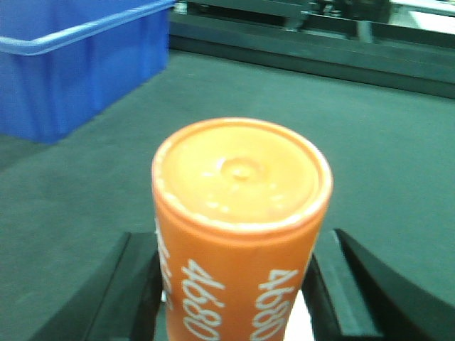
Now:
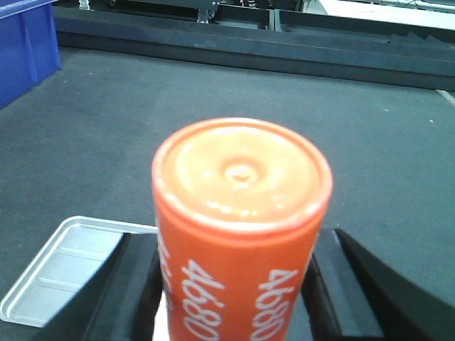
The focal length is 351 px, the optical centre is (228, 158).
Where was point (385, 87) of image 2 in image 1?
out of view
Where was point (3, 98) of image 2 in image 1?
[120, 91]
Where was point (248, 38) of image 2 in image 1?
[344, 48]
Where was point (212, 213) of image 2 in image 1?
moved
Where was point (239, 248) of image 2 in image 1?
moved
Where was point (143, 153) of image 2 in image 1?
hidden
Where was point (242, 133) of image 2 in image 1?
moved
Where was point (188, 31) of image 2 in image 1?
[284, 39]
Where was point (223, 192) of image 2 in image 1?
moved
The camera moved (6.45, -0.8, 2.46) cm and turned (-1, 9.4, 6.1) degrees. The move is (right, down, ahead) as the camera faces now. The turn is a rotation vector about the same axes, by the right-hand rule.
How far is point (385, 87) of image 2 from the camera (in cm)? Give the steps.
Match in image 1: out of view, so can't triangulate
Depth by eye: about 92.7 cm
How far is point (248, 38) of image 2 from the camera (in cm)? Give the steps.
Match in image 1: (344, 48)
Lens distortion: small
Corrected for the turn = (344, 48) rotated by (1, -9.4, -6.1) degrees = (271, 37)
Parallax in x = 271 - 248 = 23 px
Pixels from centre = 271 - 228 = 43 px
Depth = (focal length * move right - pixels from centre * move ahead) / parallax = (351 * 6.45 - 43 * 2.46) / 23 = (2263.95 - 105.78) / 23 = 2158.17 / 23 = 93.8 cm
